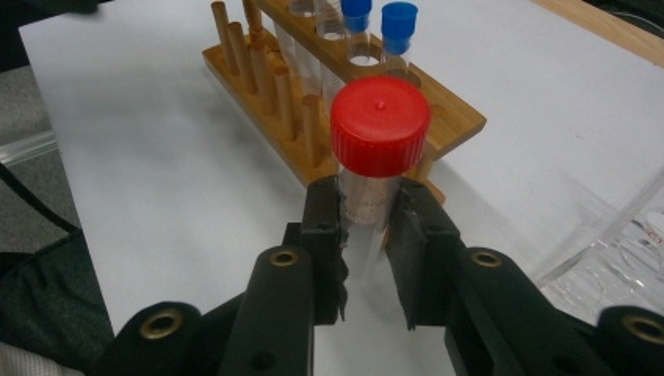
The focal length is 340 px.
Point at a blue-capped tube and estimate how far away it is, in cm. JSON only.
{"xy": [393, 43], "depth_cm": 16.0}
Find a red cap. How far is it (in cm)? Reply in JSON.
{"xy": [381, 115], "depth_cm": 6.8}
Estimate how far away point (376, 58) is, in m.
0.19
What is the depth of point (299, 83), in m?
0.28
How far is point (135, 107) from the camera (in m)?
0.29
